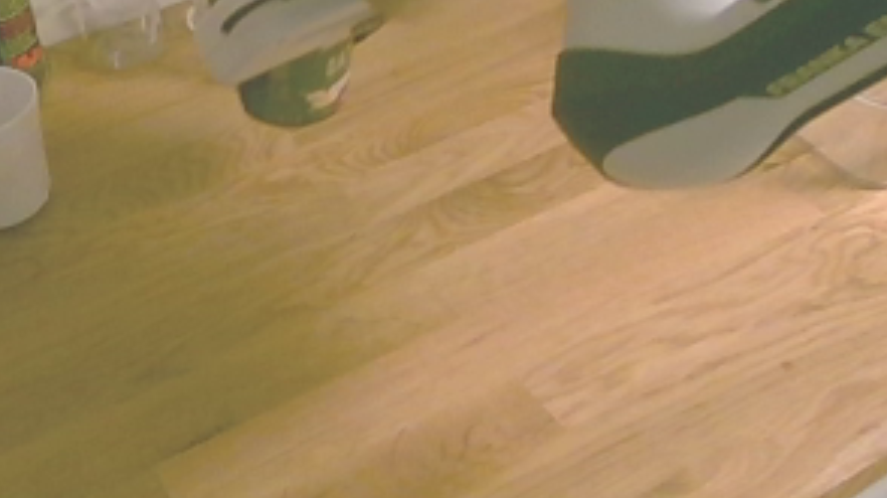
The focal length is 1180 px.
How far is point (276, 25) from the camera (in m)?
0.56
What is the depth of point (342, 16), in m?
0.61
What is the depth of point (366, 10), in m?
0.62
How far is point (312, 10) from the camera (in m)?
0.57
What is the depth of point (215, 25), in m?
0.59
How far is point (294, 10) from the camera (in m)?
0.56
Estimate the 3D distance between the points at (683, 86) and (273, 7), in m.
0.20
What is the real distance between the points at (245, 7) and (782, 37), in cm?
24.5
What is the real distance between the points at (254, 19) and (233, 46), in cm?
2.5
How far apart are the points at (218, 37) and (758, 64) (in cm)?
27.1
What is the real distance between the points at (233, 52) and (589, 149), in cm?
19.1
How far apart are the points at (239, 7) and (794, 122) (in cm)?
24.9
